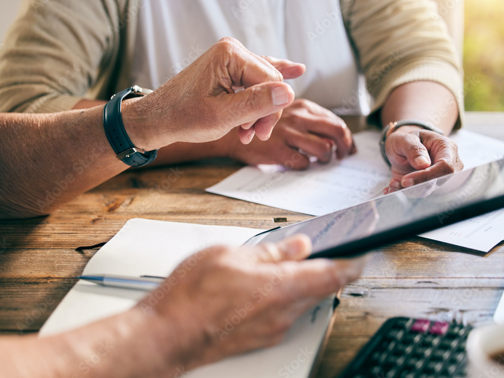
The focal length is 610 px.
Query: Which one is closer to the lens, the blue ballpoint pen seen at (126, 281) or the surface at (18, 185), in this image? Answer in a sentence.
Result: Out of the blue ballpoint pen seen at (126, 281) and the surface at (18, 185), closest to the camera is the blue ballpoint pen seen at (126, 281).
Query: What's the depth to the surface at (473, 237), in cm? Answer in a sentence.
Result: The surface at (473, 237) has a depth from the camera of 68.7 centimeters.
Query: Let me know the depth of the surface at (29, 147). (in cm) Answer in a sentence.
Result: Measured from the camera, the surface at (29, 147) is 79.3 centimeters away.
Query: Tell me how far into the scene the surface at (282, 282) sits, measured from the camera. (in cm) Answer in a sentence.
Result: The depth of the surface at (282, 282) is 50.2 centimeters.
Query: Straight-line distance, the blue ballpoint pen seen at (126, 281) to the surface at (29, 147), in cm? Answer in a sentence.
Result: A straight line from the blue ballpoint pen seen at (126, 281) to the surface at (29, 147) would be 28.7 centimeters long.
